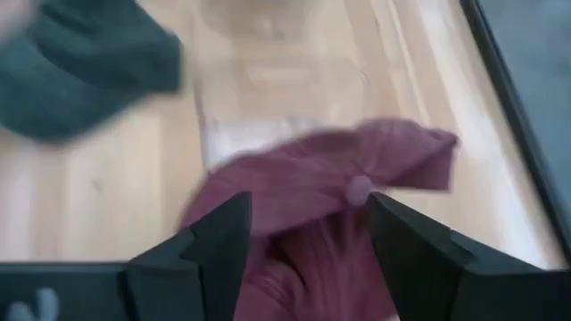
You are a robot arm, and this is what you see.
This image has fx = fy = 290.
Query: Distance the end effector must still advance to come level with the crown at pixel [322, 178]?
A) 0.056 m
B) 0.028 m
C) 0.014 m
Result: A
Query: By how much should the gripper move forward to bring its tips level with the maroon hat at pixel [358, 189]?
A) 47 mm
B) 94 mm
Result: A
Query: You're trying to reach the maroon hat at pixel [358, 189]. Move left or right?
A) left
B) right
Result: B
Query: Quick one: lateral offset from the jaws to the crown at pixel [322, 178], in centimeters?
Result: right by 1.2 cm
